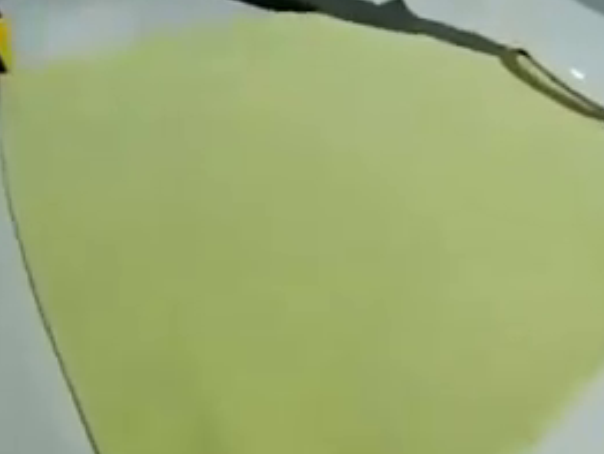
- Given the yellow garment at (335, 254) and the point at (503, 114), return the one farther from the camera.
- the point at (503, 114)
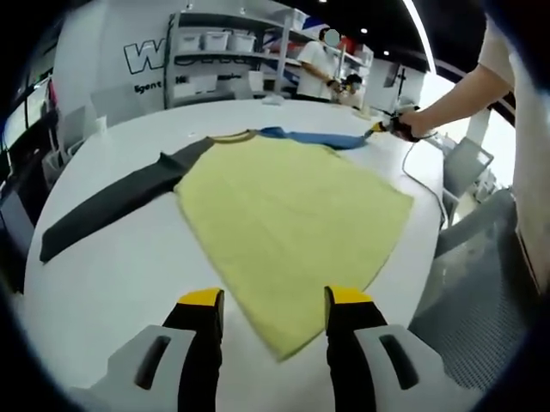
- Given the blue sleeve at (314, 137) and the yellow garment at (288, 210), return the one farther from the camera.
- the blue sleeve
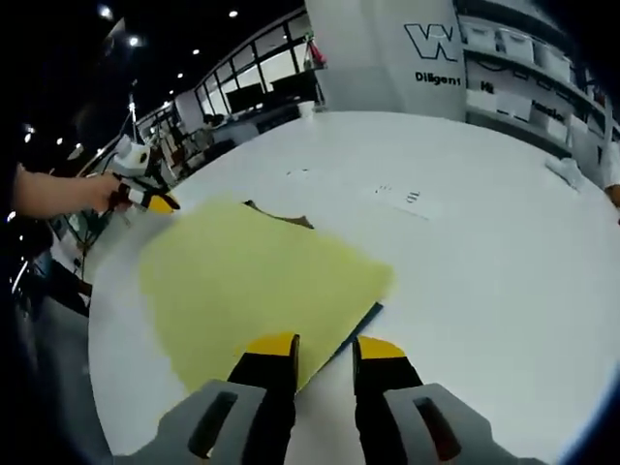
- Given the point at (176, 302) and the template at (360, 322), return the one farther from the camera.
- the point at (176, 302)
